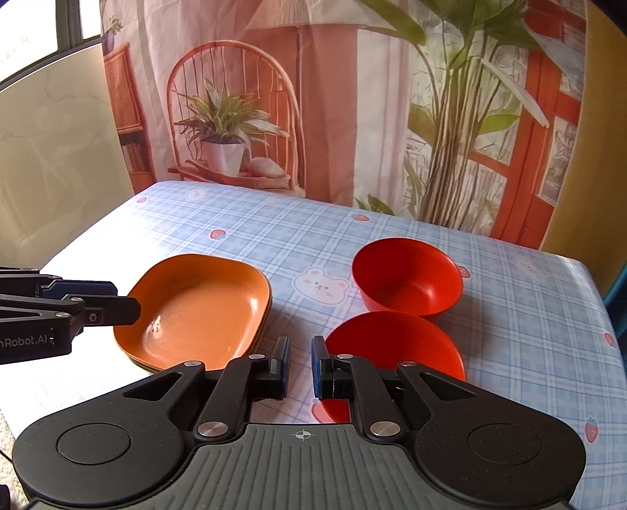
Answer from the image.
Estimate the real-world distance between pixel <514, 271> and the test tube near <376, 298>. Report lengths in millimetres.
No test tube visible.
Say how far pixel <229, 296> is from pixel <323, 154>. Report lengths in millimetres.
371 millimetres.
table visible? Answer yes or no.
Yes.
